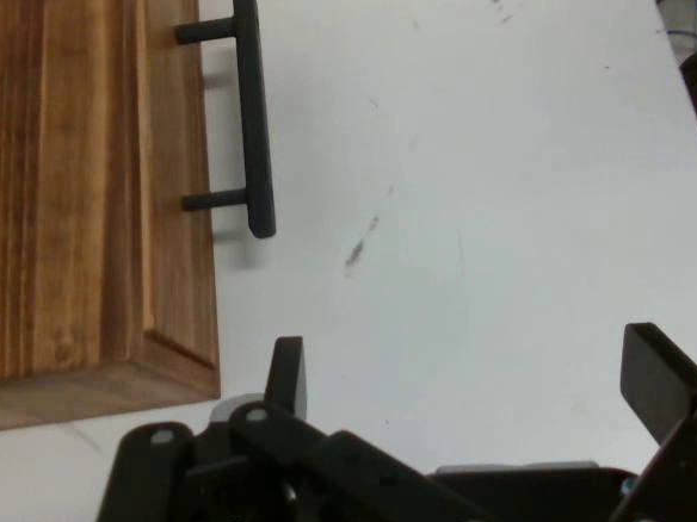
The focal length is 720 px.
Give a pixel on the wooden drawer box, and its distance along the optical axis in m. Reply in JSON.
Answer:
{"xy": [68, 196], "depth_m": 0.373}

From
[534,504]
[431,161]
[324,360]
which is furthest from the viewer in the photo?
[431,161]

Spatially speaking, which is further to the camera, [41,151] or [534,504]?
[41,151]

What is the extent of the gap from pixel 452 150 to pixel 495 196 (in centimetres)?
4.5

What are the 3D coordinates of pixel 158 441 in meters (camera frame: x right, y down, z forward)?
(-0.033, 0.032, 0.126)

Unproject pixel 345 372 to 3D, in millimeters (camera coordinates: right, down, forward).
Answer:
(-2, 71, 459)

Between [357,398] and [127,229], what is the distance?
0.18 m

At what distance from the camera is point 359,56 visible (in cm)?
53.7

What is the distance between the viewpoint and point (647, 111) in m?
0.49

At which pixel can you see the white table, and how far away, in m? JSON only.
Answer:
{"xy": [497, 184], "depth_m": 0.487}

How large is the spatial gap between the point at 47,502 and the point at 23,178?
21.3 centimetres

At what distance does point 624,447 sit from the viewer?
42.2cm

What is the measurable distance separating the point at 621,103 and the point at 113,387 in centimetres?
37.1

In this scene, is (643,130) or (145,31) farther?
(643,130)

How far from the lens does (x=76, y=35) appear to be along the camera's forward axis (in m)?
0.41

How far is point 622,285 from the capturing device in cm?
45.3

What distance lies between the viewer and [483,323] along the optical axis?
457mm

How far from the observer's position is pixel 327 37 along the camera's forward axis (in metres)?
0.55

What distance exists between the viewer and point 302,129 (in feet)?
1.72
